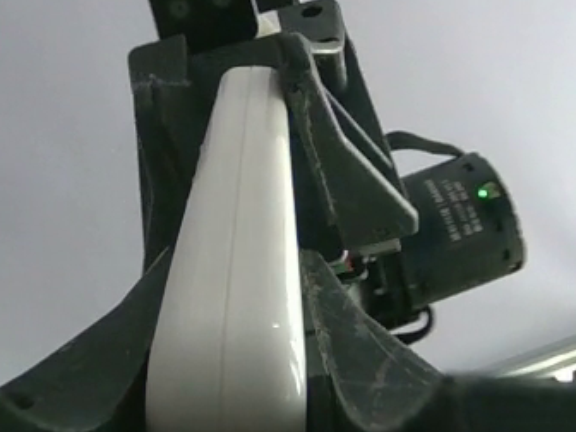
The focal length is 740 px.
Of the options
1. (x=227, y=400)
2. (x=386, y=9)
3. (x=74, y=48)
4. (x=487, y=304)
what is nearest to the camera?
(x=227, y=400)

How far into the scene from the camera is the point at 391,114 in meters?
0.88

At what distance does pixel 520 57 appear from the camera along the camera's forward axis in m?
0.90

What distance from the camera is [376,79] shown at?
2.822 feet

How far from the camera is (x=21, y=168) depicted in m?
0.79

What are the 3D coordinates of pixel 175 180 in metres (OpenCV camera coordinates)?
(-0.028, -0.009, 0.179)

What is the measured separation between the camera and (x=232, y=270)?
0.09 m

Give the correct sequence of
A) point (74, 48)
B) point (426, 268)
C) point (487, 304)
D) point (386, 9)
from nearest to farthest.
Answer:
point (426, 268) < point (74, 48) < point (386, 9) < point (487, 304)

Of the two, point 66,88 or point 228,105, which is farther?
point 66,88

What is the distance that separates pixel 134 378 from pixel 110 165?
0.75 meters

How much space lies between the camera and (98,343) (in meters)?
0.09

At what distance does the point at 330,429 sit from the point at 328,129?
0.11 m

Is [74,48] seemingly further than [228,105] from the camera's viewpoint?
Yes

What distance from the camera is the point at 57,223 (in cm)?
81.2

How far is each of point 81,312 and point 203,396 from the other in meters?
0.81

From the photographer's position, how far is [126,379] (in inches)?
3.22

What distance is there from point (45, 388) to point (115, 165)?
75.5 cm

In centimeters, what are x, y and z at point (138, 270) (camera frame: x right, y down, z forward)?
(-17.4, 6.1, 85.0)

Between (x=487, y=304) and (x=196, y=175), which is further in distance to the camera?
(x=487, y=304)

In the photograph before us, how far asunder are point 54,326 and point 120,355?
0.80 m

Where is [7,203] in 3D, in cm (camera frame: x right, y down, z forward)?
(-30.7, -1.4, 79.2)

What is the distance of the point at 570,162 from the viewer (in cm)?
95.1

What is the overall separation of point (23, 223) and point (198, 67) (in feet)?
1.96
